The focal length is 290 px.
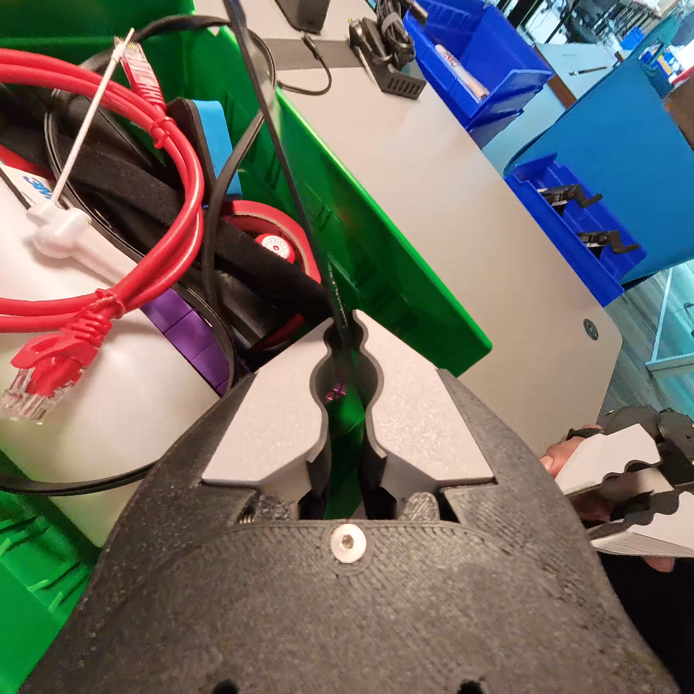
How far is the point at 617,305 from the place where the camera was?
2.58 metres

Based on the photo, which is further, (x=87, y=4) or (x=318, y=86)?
(x=318, y=86)

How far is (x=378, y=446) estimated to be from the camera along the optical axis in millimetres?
71

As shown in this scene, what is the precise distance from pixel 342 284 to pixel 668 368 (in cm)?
325.9

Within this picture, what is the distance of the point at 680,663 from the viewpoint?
0.804 feet

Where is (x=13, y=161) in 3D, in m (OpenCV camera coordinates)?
(-0.164, -0.091, 0.143)

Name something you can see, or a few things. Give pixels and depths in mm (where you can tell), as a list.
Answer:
- cluttered green plastic bin (375, 262): 192 mm
- thin flat black cable (289, 180)

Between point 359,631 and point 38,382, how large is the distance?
0.12 metres

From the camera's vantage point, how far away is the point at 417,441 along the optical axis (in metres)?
0.07

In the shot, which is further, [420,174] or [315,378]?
[420,174]

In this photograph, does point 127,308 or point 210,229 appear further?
point 210,229

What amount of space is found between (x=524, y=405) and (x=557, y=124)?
0.67 m

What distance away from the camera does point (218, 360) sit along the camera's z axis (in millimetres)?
154

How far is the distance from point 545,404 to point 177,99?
0.42 meters

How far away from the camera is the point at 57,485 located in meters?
0.10

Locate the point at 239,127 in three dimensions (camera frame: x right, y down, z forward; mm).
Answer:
(-72, -146, 194)

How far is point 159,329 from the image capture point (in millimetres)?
152

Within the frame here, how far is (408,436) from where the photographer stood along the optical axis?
0.240 feet
